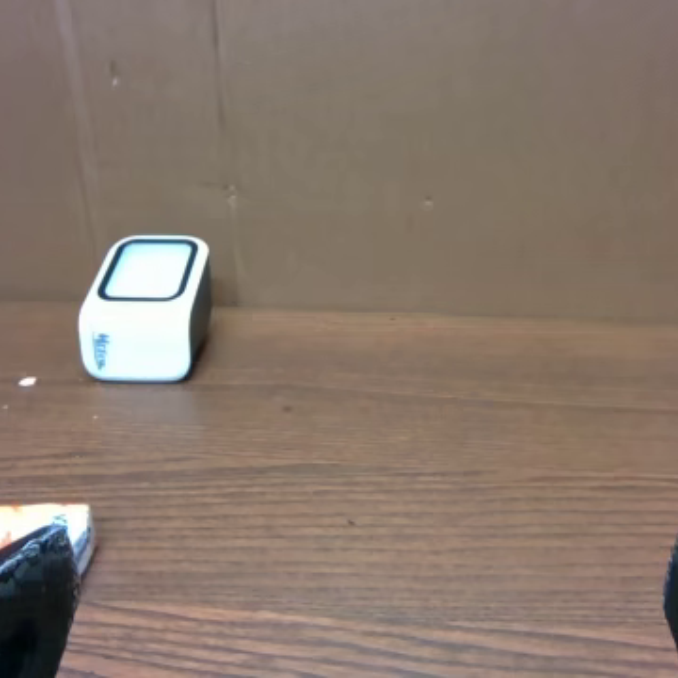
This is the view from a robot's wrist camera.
Operator: What distance separates the scanner at pixel (144,307) from the camera?
[a] 48.8 centimetres
[b] 71.1 centimetres
Robot: [a]
Operator: Horizontal alignment with the scanner at pixel (144,307) requires moving which way, left or right?
[a] left
[b] right
Robot: [a]
